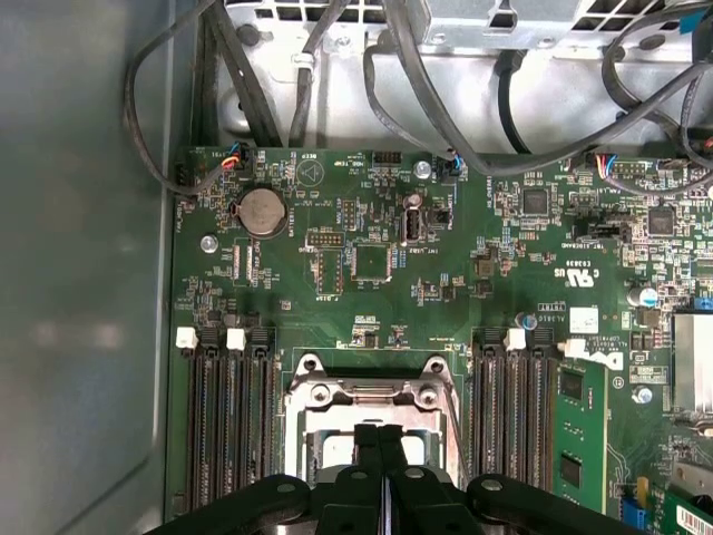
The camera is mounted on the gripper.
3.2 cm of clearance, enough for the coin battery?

yes

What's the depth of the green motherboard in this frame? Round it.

approx. 20 cm

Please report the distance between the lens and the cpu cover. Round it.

approx. 19 cm

